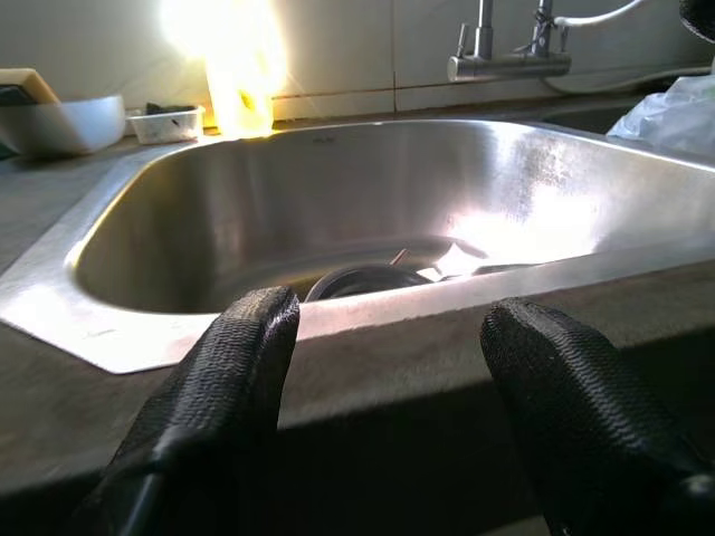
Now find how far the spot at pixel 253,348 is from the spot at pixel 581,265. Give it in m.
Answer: 0.168 metres
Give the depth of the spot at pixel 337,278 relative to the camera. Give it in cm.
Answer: 40.7 centimetres
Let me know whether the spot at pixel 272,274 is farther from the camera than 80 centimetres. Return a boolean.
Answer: False
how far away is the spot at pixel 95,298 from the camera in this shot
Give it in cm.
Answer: 19.8 centimetres
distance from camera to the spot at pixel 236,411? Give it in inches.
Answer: 2.4 inches
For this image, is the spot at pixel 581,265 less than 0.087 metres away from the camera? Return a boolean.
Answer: False
